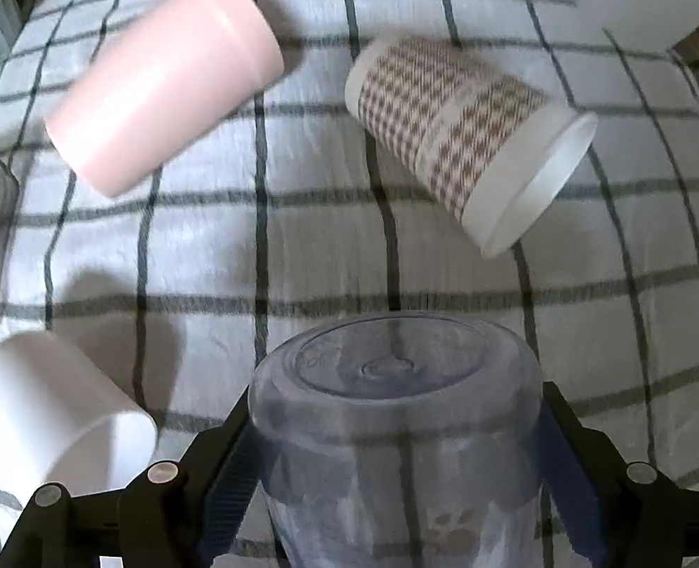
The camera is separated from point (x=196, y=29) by 15 cm.
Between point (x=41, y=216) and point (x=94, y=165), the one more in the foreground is point (x=94, y=165).
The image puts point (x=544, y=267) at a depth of 19 cm.
